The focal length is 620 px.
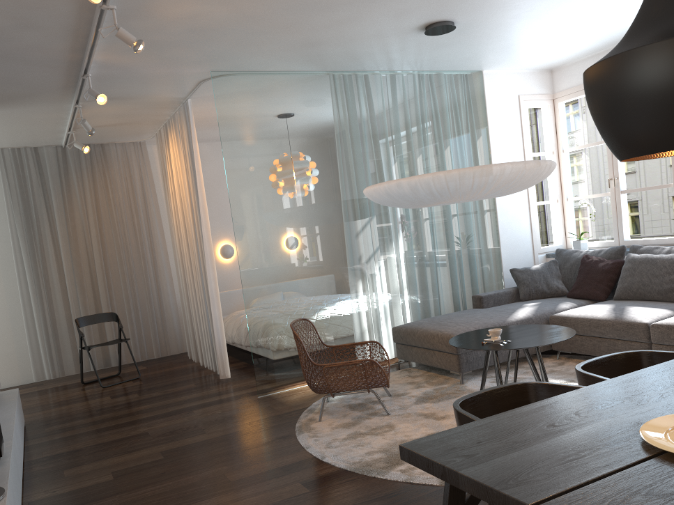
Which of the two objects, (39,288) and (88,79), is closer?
(88,79)

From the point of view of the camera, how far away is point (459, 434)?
182 cm

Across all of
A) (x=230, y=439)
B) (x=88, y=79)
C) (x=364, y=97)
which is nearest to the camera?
(x=230, y=439)

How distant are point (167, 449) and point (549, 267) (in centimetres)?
404

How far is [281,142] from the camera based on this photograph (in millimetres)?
5486

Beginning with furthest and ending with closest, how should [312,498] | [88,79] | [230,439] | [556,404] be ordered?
[88,79]
[230,439]
[312,498]
[556,404]

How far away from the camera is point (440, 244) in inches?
245

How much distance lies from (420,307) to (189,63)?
305 centimetres

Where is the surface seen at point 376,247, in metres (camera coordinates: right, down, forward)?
(0.37, -0.04, 5.88)

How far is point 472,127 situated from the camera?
253 inches

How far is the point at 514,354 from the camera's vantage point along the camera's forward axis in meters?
5.11

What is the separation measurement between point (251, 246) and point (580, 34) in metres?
3.46

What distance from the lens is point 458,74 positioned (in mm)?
6366

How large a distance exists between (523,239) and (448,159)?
126cm

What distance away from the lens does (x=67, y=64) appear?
15.0ft

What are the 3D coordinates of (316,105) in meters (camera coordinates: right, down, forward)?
(-0.18, -1.31, 5.65)

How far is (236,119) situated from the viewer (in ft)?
17.4

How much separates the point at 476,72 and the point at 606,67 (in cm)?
528

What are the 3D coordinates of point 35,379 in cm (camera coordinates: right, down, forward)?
(-357, 151, 718)

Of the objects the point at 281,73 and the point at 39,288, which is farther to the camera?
the point at 39,288

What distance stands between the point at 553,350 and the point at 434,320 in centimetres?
104

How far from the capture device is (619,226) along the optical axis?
20.8 ft
